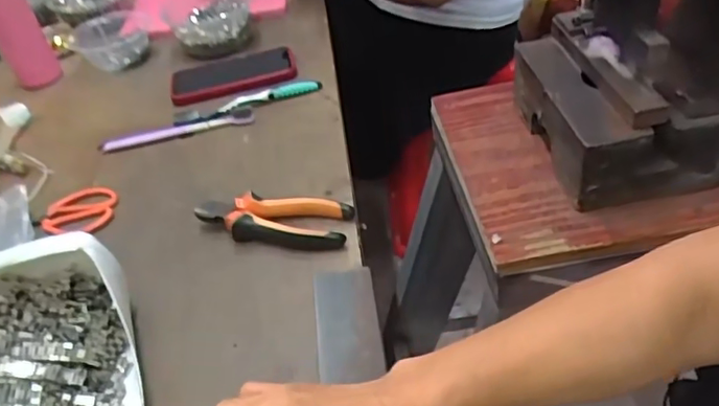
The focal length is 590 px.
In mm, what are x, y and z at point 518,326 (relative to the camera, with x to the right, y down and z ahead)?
(104, 81, 388)

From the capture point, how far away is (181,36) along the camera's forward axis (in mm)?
868

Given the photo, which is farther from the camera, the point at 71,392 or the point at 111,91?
the point at 111,91

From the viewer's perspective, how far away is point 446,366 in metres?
0.366

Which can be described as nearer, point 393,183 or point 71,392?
point 71,392

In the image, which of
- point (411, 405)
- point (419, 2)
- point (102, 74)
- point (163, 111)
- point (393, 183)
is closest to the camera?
point (411, 405)

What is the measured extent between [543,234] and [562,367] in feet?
0.690

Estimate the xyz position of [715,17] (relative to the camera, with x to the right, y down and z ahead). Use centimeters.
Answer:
(34.4, -17.9, 57.3)

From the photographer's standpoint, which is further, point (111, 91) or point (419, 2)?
point (419, 2)

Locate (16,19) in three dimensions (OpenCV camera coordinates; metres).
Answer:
(-0.476, -0.254, 0.822)

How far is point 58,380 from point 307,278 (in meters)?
0.203

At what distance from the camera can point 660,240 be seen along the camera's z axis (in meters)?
0.538

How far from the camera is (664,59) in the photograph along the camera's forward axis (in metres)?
0.512

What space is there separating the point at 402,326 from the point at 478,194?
515 millimetres

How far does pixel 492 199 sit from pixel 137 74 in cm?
55.9

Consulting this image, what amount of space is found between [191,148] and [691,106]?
51.8cm

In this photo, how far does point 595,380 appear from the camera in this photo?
14.59 inches

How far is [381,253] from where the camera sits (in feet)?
4.992

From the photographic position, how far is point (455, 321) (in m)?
1.137

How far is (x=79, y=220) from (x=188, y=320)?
0.208 m

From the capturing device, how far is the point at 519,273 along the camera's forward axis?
552 millimetres

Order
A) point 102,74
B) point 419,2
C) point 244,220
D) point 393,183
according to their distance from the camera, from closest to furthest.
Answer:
1. point 244,220
2. point 102,74
3. point 419,2
4. point 393,183

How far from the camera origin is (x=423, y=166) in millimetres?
1311
